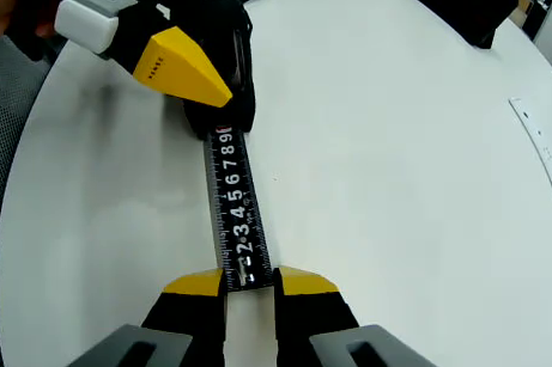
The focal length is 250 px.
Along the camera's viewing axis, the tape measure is 0.12 m out.
